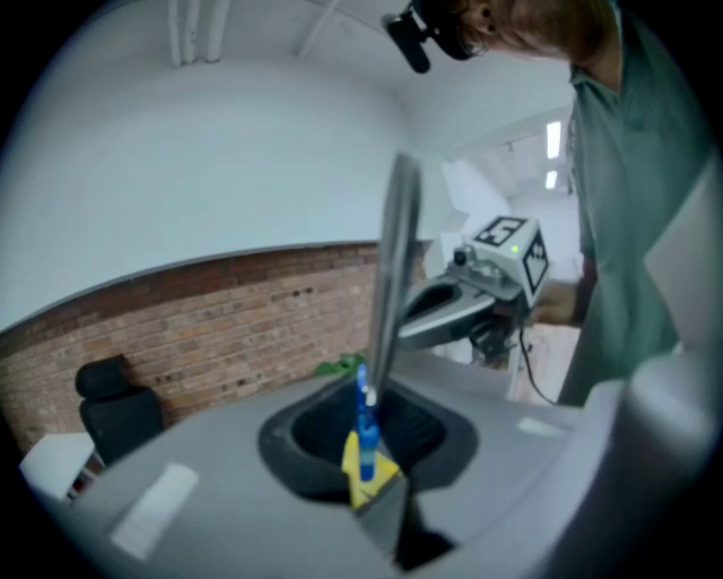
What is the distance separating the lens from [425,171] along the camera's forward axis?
1.171 m

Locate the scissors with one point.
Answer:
[389, 283]

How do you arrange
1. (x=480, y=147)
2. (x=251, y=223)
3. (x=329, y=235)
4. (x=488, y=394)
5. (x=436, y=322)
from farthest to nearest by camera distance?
(x=480, y=147)
(x=329, y=235)
(x=251, y=223)
(x=488, y=394)
(x=436, y=322)

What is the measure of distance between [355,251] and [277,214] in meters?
0.495

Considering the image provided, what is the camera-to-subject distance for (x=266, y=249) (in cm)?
64.4

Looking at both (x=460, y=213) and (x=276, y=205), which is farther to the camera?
(x=460, y=213)

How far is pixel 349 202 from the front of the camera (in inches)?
32.81

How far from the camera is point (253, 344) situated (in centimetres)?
68.4

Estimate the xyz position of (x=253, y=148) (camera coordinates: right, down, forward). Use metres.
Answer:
(-0.488, -0.633, 0.555)

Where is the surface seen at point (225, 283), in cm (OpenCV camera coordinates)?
(-59.6, -2.8, 62.3)

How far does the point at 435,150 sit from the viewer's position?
44.00 inches

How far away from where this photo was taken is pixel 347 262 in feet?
3.207

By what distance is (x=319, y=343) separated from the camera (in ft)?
2.852

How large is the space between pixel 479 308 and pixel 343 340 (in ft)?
2.930

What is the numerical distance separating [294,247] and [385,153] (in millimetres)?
937

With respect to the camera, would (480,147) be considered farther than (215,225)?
Yes

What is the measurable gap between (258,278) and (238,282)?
8.7cm

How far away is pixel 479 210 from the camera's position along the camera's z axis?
7.179 feet
